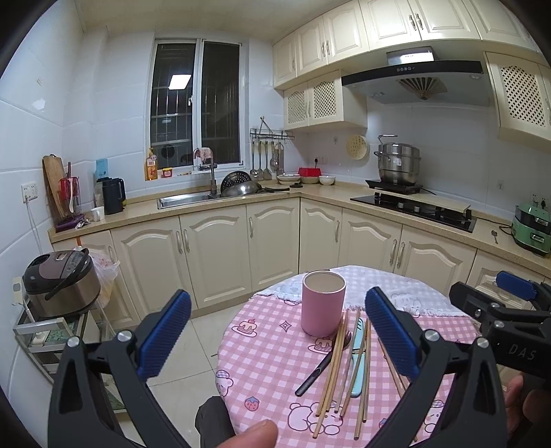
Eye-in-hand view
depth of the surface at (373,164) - 1.55 m
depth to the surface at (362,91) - 1.15 m
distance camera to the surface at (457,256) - 0.67 m
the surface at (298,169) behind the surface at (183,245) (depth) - 0.92 m
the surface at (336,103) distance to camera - 1.34 m
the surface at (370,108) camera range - 1.41 m
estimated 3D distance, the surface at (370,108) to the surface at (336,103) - 0.33 m
